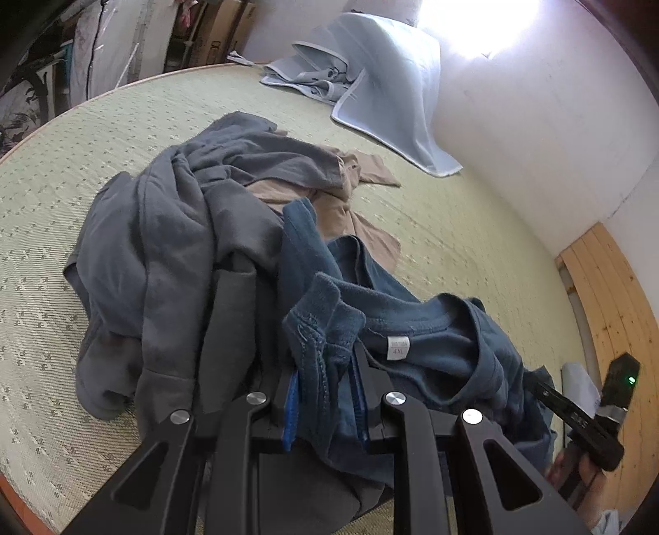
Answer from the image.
Operator: If I'm looking through this camera, how far away is the blue T-shirt near column 433, row 342? (in millimeters)
Robot: Roughly 146 millimetres.
Operator: Which sits further from the lens, the spot at pixel column 182, row 210 or the woven mat near column 453, row 235?
Robot: The woven mat near column 453, row 235.
Operator: Now determine: the spot at pixel column 388, row 225 or the spot at pixel column 394, row 401, which is farther from the camera?
Robot: The spot at pixel column 388, row 225.
